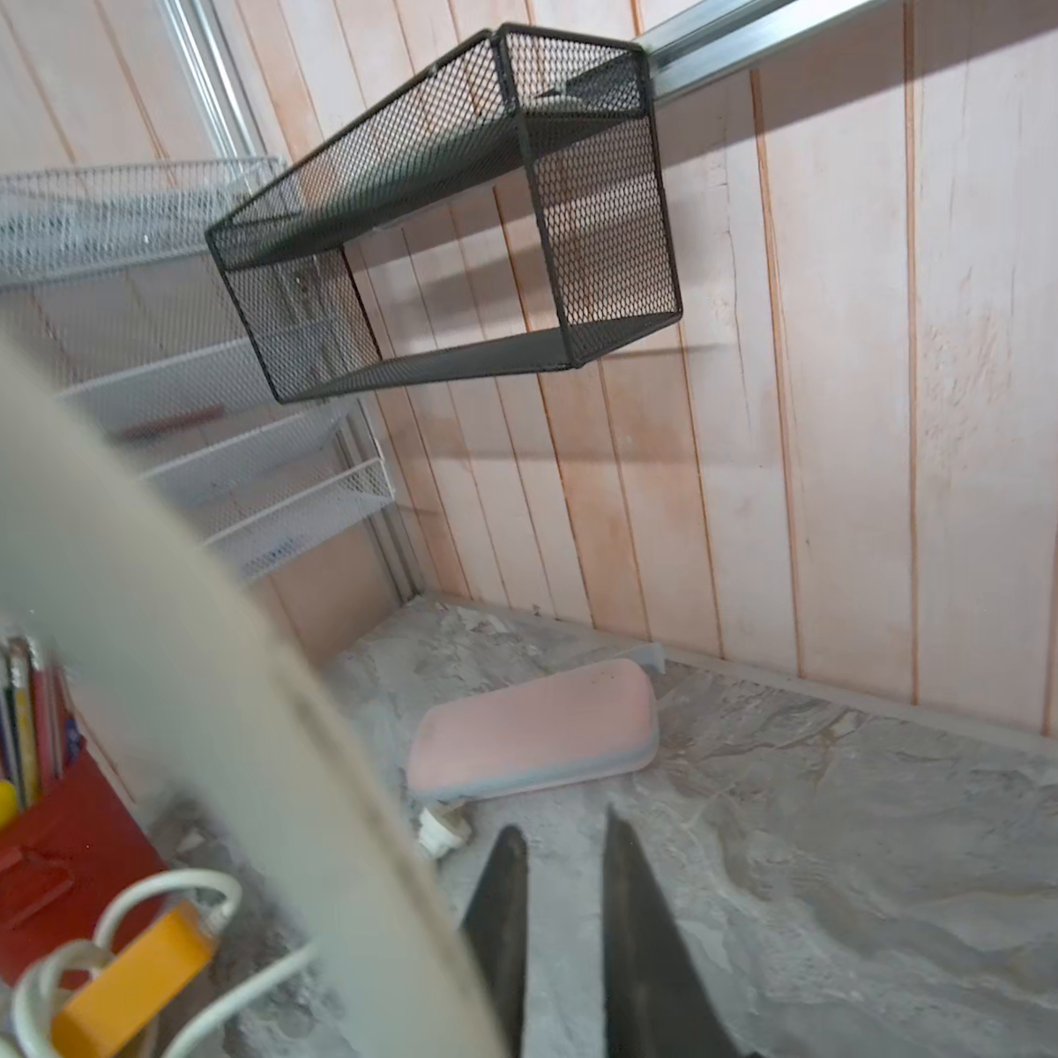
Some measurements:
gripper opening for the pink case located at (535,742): 69 mm
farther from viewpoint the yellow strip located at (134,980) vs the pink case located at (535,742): the pink case
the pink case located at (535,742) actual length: 171 mm
